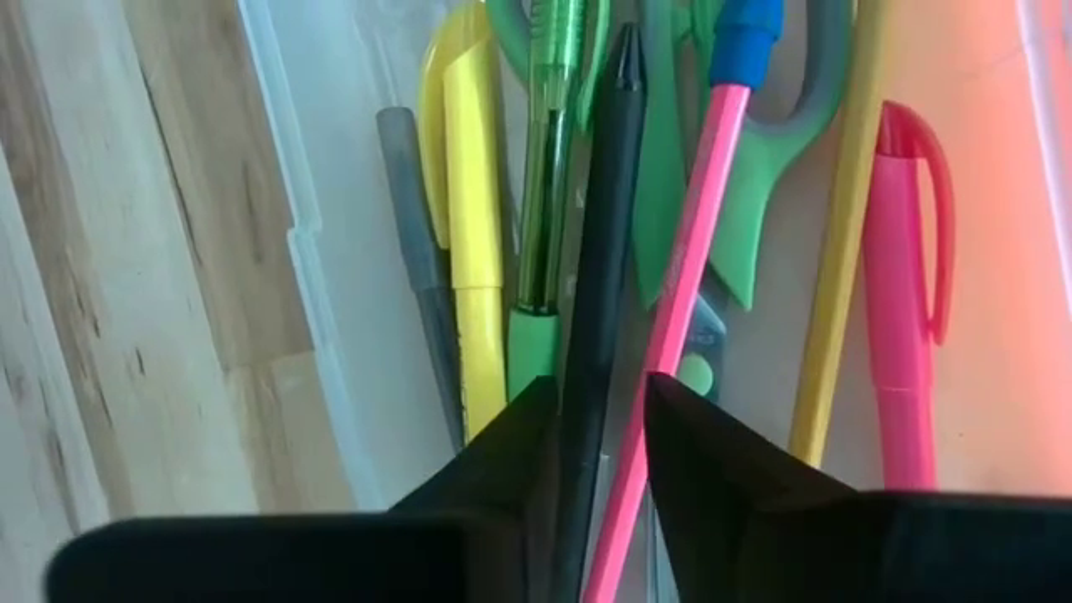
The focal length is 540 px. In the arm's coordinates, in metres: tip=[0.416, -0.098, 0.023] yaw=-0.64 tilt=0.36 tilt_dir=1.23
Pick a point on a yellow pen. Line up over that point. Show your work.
Yellow pen: pixel (459, 86)
Spot straight below the gripper: (597, 390)
Offset right in the image ≈ -0.030 m
Offset up in the image ≈ 0.065 m
Image right, in the arm's axes = (cos(yaw), sin(yaw)) = (cos(-0.64), sin(-0.64)) = (0.802, -0.597)
Image up, in the arm's axes = (-sin(yaw), cos(yaw)) = (0.597, 0.802)
Move = offset right * image right + offset up * image up = -0.030 * (0.802, -0.597) + 0.065 * (0.597, 0.802) = (0.015, 0.070) m
New position = tip + move = (0.416, -0.098) + (0.015, 0.070) = (0.431, -0.028) m
Length of the move = sqrt(0.015^2 + 0.070^2) = 0.072 m
Already lined up (within 0.02 m)? 0.072 >= 0.02, so no
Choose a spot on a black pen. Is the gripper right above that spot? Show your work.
Black pen: pixel (620, 101)
Spot straight below the gripper: (597, 390)
Offset right in the image ≈ 0.004 m
Offset up in the image ≈ 0.059 m
Image right, in the arm's axes = (cos(yaw), sin(yaw)) = (cos(-0.64), sin(-0.64)) = (0.802, -0.597)
Image up, in the arm's axes = (-sin(yaw), cos(yaw)) = (0.597, 0.802)
Move = offset right * image right + offset up * image up = 0.004 * (0.802, -0.597) + 0.059 * (0.597, 0.802) = (0.038, 0.045) m
New position = tip + move = (0.416, -0.098) + (0.038, 0.045) = (0.454, -0.053) m
Length of the move = sqrt(0.038^2 + 0.045^2) = 0.059 m
Lined up (within 0.02 m)? 0.059 >= 0.02, so no
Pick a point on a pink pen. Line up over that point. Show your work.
Pink pen: pixel (901, 329)
Spot straight below the gripper: (597, 390)
Offset right in the image ≈ 0.063 m
Offset up in the image ≈ 0.014 m
Image right, in the arm's axes = (cos(yaw), sin(yaw)) = (cos(-0.64), sin(-0.64)) = (0.802, -0.597)
Image up, in the arm's axes = (-sin(yaw), cos(yaw)) = (0.597, 0.802)
Move = offset right * image right + offset up * image up = 0.063 * (0.802, -0.597) + 0.014 * (0.597, 0.802) = (0.059, -0.026) m
New position = tip + move = (0.416, -0.098) + (0.059, -0.026) = (0.475, -0.124) m
Length of the move = sqrt(0.059^2 + (-0.026)^2) = 0.064 m
Already lined up (within 0.02 m)? 0.064 >= 0.02, so no
